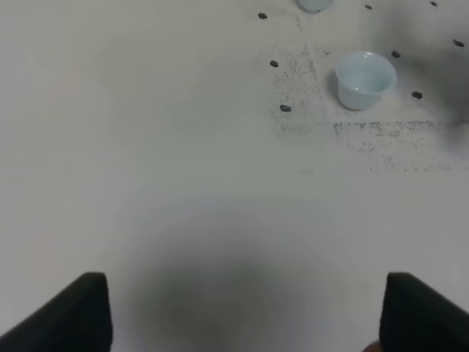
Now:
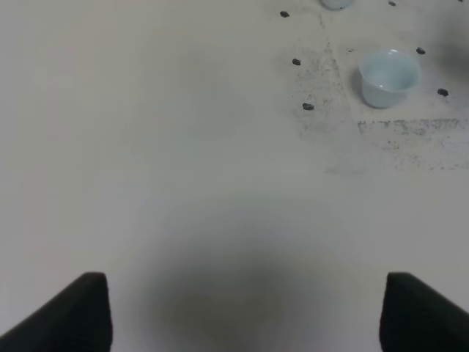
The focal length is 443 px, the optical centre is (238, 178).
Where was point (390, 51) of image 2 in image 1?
[366, 54]
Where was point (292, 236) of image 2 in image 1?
[270, 237]
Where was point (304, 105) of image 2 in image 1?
[281, 106]
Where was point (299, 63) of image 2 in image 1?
[277, 65]
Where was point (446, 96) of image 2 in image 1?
[420, 99]
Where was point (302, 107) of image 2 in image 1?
[279, 108]
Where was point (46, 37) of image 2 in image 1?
[20, 36]
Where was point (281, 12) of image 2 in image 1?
[259, 14]
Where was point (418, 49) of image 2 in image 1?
[394, 52]
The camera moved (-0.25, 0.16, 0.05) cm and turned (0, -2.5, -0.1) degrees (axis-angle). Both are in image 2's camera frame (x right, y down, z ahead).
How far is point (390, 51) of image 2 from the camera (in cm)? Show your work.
Match in image 1: (366, 54)
Lens distortion: small
With the camera's turn undone = (366, 54) rotated by (0, 2.5, 0.1) degrees = (387, 53)
Disparity in x = 387 − 390 = -3 px, too small to triangulate
Depth by eye ≈ 42.8 cm
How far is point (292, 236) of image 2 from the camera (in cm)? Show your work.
Match in image 1: (270, 237)
Lens distortion: small
With the camera's turn undone = (270, 237) rotated by (0, 2.5, 0.1) degrees = (289, 237)
Disparity in x = 289 − 292 = -3 px, too small to triangulate
Depth by eye ≈ 36.3 cm
